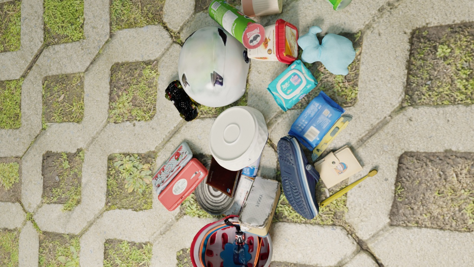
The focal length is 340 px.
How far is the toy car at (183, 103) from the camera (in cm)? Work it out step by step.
Endpoints: (168, 84), (195, 118)
Real size ≈ 14.3 cm
Apparent size = √((195 - 168)² + (118 - 84)²) = 43 px
Depth = focal length · real size / apparent size = 340 · 14.3 / 43 = 113.1 cm
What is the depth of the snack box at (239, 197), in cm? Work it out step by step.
Endpoints: (248, 176), (230, 214)
Real size ≈ 13.5 cm
Apparent size = √((248 - 230)² + (214 - 176)²) = 42 px
Depth = focal length · real size / apparent size = 340 · 13.5 / 42 = 109.3 cm
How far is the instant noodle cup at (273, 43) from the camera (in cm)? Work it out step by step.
Endpoints: (247, 49), (298, 49)
Real size ≈ 14.5 cm
Apparent size = 298 - 247 = 51 px
Depth = focal length · real size / apparent size = 340 · 14.5 / 51 = 96.7 cm
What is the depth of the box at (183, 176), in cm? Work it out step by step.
Endpoints: (198, 159), (158, 199)
Real size ≈ 18.9 cm
Apparent size = √((198 - 158)² + (199 - 159)²) = 57 px
Depth = focal length · real size / apparent size = 340 · 18.9 / 57 = 112.7 cm
